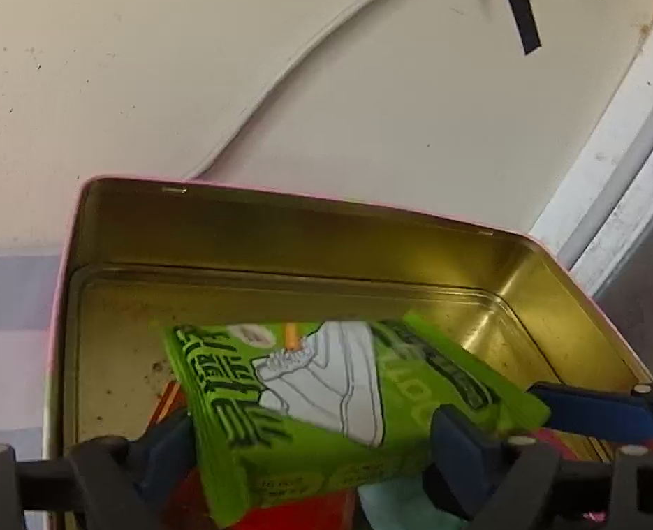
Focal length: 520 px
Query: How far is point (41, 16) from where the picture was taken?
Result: 18.9 cm
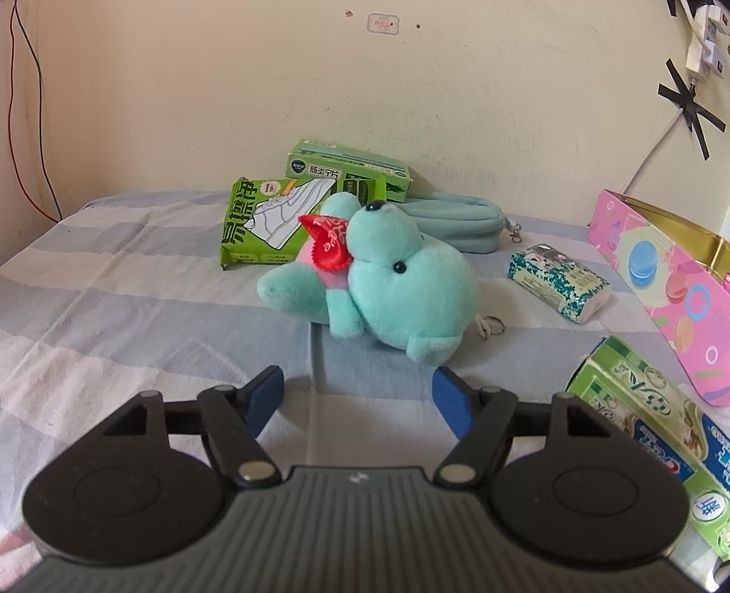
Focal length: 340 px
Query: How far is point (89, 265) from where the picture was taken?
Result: 22.8 cm
